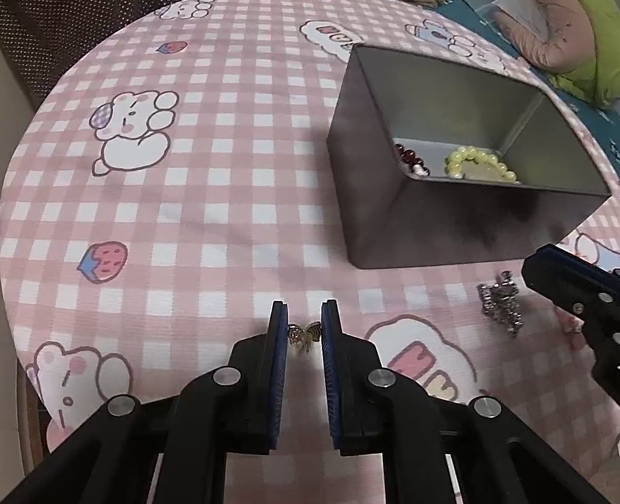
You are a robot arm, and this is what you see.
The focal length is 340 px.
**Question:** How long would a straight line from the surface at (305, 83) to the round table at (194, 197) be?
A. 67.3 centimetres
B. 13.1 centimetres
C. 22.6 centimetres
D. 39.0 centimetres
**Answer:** B. 13.1 centimetres

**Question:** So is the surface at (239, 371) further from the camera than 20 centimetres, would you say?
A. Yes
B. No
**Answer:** B. No

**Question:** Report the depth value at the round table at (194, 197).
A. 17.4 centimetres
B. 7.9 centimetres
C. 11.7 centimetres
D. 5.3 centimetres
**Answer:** A. 17.4 centimetres

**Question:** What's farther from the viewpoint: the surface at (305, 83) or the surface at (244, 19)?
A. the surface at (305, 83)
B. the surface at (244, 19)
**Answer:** B. the surface at (244, 19)

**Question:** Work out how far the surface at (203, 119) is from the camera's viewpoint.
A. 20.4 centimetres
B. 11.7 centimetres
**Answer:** A. 20.4 centimetres

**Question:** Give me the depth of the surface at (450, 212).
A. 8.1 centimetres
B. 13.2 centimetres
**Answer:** B. 13.2 centimetres

